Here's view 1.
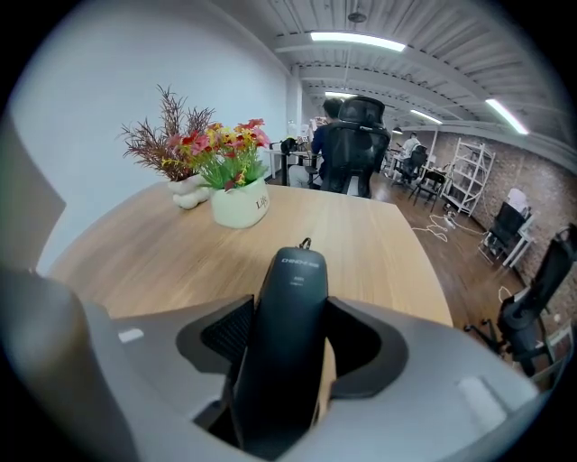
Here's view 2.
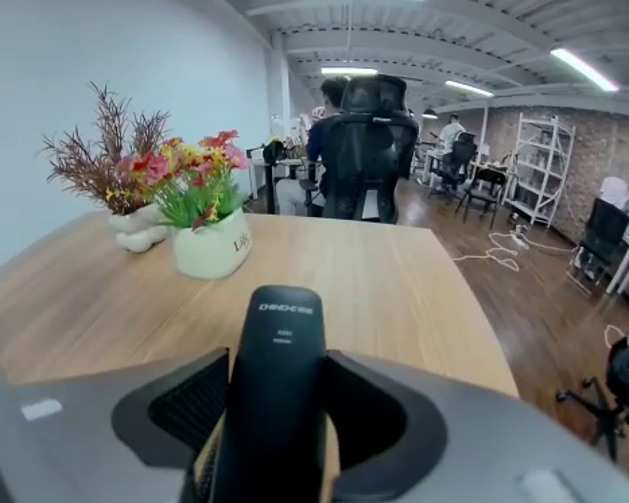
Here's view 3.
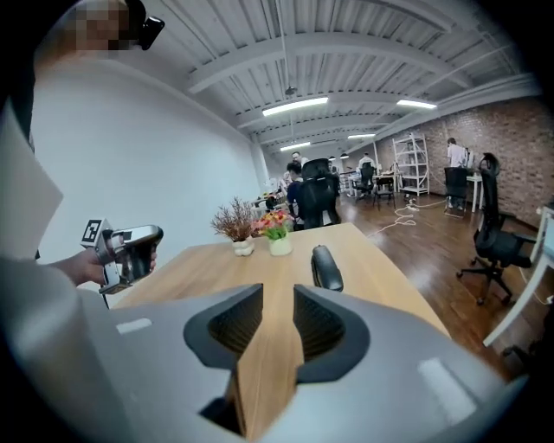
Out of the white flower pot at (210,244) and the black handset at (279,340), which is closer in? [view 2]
The black handset.

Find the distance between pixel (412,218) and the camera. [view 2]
Approx. 2.572 metres.

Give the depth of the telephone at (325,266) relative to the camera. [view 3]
Approx. 0.342 metres.

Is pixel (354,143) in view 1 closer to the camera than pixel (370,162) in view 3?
Yep.

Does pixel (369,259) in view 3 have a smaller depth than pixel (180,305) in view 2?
Nope.

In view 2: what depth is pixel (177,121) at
Approx. 1.311 metres.

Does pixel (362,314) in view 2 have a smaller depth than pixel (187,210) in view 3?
Yep.

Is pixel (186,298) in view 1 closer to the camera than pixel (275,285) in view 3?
Yep.

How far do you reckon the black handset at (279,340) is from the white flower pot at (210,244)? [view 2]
Approx. 0.191 metres.

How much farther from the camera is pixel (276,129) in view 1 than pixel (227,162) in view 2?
2.465 metres.

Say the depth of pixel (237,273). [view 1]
Approx. 0.176 metres.

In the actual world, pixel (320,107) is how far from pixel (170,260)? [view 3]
Approx. 4.486 metres.

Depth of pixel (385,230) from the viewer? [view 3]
Approx. 1.826 metres.

